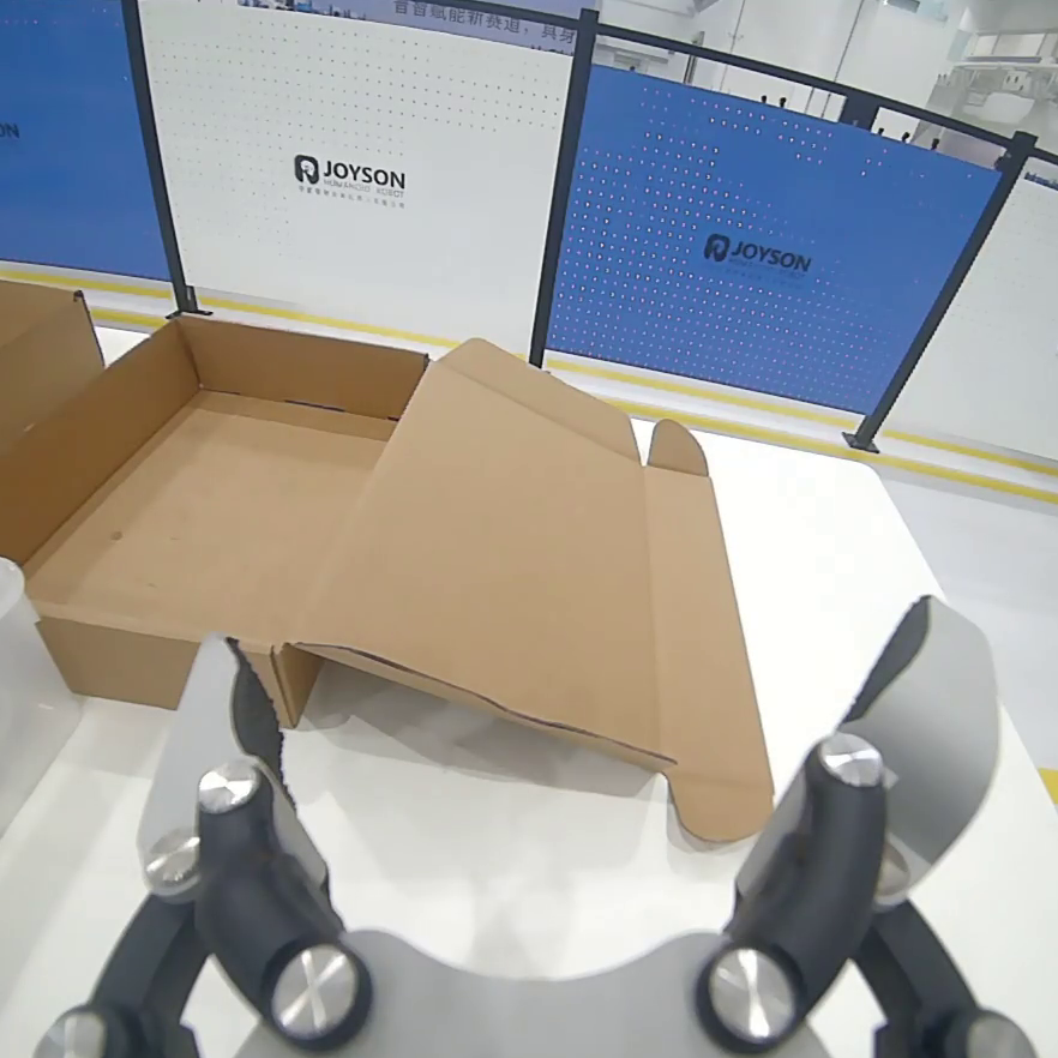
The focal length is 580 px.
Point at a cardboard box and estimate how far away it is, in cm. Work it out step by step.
Position in the image: (491, 549)
Opposite edges: (4, 451), (739, 624)
Size in the image = sqrt((739 - 4)^2 + (624 - 451)^2) = 755 px
True size ≈ 48.2 cm
Depth = focal length * true size / size in the image = 580 * 48.2 / 755 = 37.0 cm
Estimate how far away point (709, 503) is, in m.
0.498
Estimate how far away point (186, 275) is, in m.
2.244
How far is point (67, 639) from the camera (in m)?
0.264
